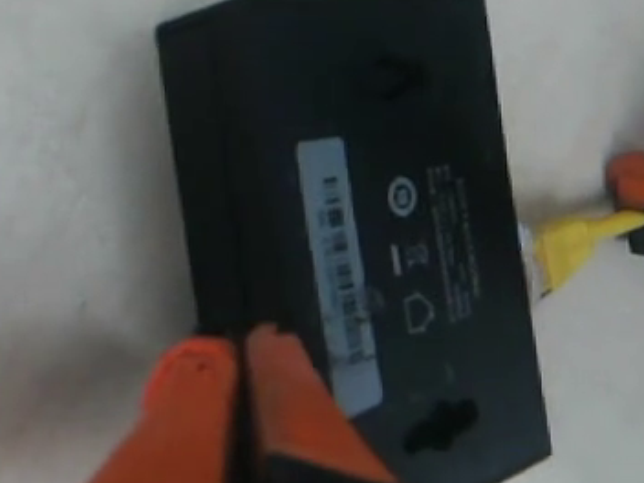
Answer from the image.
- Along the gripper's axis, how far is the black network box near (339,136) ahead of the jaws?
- 1.6 cm
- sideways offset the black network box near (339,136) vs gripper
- 1.2 cm right
